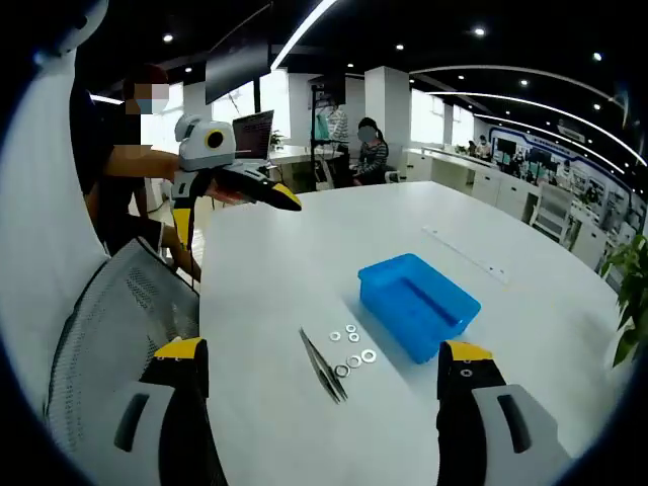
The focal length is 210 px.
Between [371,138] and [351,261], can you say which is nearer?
[351,261]

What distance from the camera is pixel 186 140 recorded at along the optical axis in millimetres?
203

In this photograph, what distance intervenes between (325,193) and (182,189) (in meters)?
0.661

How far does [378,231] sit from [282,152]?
2406 millimetres

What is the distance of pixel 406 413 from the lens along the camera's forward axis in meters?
0.171

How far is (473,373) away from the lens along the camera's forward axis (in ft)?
0.204

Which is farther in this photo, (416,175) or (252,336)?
(416,175)

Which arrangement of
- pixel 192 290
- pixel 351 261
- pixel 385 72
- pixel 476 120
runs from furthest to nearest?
pixel 476 120, pixel 385 72, pixel 351 261, pixel 192 290

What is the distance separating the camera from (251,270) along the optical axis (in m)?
0.406

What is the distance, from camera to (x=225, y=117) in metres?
3.350

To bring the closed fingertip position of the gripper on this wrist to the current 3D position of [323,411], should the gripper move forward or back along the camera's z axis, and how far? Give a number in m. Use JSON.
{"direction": "forward", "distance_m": 0.057}

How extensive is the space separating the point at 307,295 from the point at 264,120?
78.8 cm

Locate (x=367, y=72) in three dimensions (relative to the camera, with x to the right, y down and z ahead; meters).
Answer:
(0.903, -3.792, 3.424)

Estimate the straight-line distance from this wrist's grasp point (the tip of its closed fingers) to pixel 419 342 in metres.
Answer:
0.151

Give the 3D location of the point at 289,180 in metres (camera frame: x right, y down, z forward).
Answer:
(-0.511, -0.936, 2.883)

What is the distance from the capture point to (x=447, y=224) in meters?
0.597

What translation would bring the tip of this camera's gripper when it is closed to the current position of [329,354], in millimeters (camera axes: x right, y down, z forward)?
(1, 77, 125)

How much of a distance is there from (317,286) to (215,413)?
10.41 inches

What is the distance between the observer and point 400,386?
0.205 metres

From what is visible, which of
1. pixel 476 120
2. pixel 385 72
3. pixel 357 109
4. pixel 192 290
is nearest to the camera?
pixel 192 290

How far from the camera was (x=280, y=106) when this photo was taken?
3.610m

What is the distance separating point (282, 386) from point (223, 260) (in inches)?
12.42

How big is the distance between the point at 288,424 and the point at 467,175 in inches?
149.30

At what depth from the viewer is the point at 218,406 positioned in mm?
173

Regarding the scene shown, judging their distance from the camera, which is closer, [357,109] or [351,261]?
[351,261]

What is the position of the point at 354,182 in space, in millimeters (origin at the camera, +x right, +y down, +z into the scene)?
(344, -752, 2403)

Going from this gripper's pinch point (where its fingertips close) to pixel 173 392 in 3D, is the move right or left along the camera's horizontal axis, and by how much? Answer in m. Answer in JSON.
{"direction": "left", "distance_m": 0.063}
